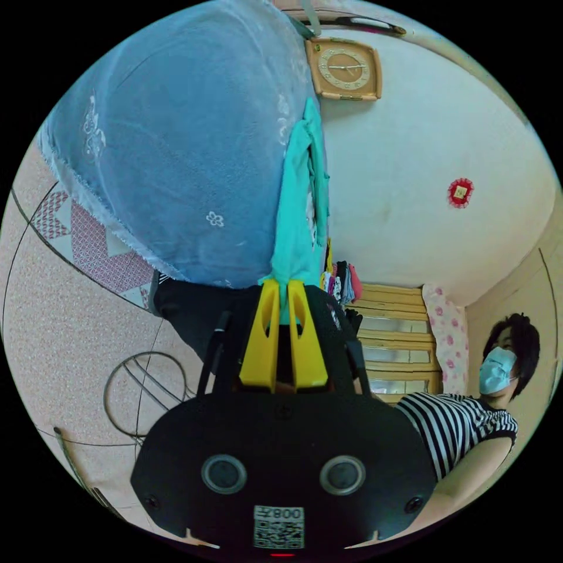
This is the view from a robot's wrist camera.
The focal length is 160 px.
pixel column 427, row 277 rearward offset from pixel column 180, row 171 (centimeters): 163.8
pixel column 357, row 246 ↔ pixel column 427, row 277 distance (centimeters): 120.7
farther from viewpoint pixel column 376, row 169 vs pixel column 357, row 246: pixel column 357, row 246
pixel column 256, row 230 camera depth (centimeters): 23.0
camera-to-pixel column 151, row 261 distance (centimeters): 38.8
